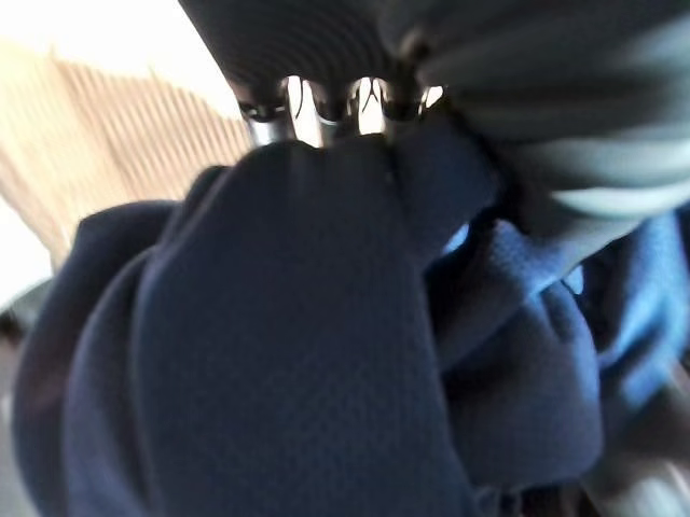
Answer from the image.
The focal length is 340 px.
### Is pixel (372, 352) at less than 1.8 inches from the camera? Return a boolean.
False

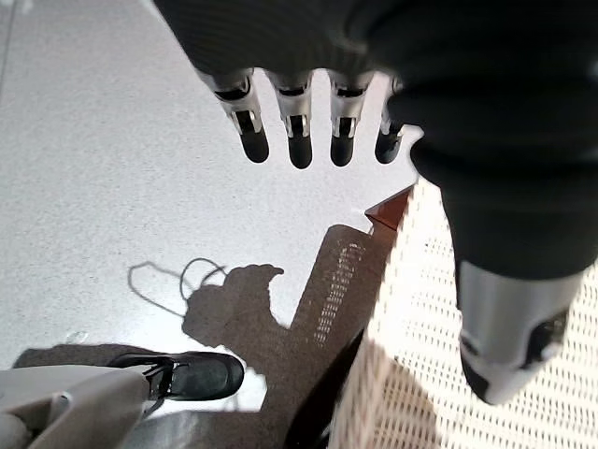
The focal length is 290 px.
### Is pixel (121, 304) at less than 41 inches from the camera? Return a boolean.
True

